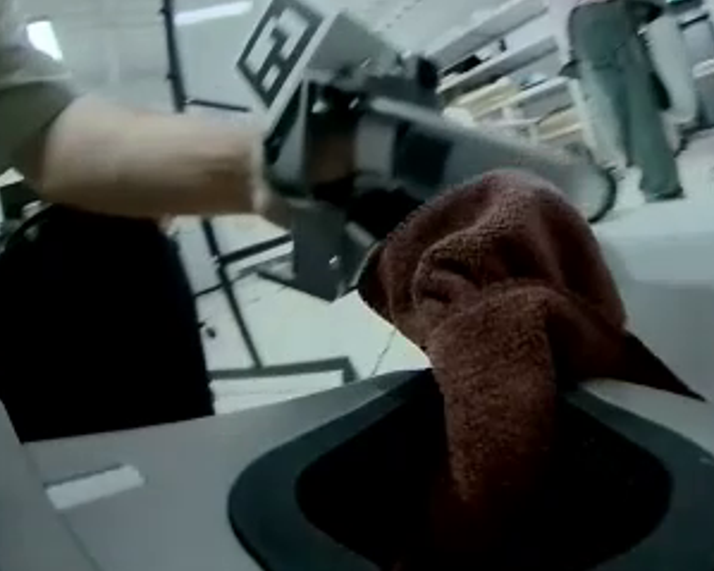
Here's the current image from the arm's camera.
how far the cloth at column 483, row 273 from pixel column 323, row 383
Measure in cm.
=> about 97.3 cm
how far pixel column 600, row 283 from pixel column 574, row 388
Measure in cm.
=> about 3.2 cm
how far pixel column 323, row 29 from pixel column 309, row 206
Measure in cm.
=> about 8.5 cm
